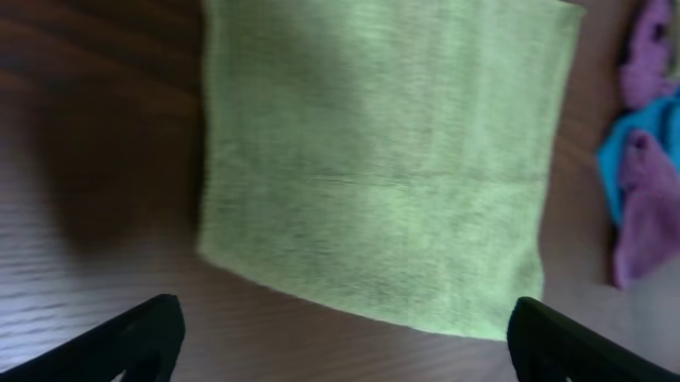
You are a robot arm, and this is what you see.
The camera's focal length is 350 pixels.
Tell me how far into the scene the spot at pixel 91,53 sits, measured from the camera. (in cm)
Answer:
About 12.7 cm from the camera.
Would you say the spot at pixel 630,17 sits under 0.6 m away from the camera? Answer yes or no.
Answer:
yes
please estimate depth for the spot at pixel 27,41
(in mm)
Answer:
It's about 117 mm away.
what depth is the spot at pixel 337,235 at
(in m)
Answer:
0.194 m from the camera.
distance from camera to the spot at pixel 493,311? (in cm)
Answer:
Around 28.9 cm.
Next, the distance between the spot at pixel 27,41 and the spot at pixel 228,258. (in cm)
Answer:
Roughly 11.0 cm.
